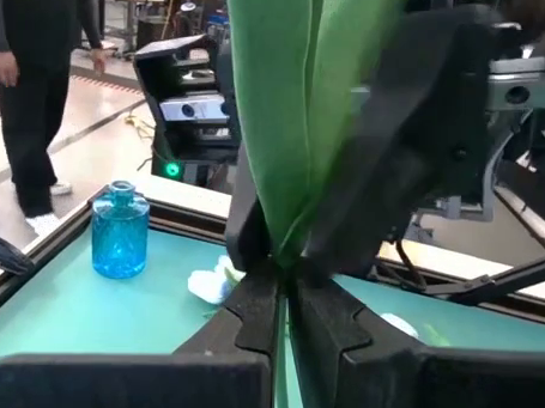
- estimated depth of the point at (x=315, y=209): 9cm
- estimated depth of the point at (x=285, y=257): 10cm
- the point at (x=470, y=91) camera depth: 11cm
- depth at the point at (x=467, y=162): 12cm
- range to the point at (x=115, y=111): 352cm
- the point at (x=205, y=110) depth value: 17cm
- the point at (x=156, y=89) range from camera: 17cm
